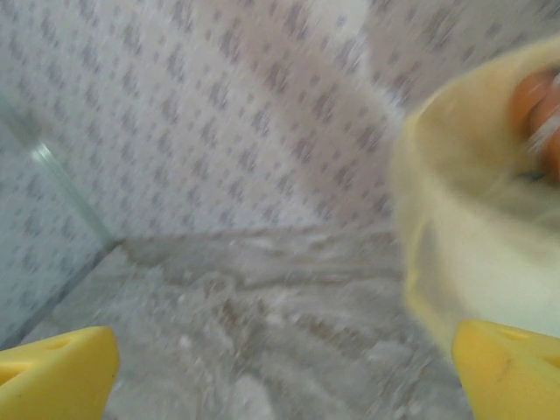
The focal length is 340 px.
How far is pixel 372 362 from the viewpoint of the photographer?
0.413m

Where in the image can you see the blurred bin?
(472, 245)

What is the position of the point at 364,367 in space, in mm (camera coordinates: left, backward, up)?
(-101, -412, -190)

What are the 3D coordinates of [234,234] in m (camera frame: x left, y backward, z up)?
(0.104, -0.768, -0.055)

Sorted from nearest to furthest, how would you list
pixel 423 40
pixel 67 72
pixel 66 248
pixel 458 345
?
pixel 458 345 < pixel 423 40 < pixel 67 72 < pixel 66 248

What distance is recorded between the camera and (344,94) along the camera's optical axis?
513 mm

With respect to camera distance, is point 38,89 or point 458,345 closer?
point 458,345

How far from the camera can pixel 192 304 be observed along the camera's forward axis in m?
0.622

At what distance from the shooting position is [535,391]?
6.3 centimetres

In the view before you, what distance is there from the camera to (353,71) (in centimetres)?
48.9

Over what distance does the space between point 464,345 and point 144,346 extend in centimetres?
59.7

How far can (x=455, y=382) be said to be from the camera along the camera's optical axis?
36.2 centimetres

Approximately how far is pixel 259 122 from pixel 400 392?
448 mm

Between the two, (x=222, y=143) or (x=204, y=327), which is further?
(x=222, y=143)

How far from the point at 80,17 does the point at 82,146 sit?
0.298 m

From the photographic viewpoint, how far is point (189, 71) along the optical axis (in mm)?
579

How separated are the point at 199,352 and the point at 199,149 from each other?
373mm

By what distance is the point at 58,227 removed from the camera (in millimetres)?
871
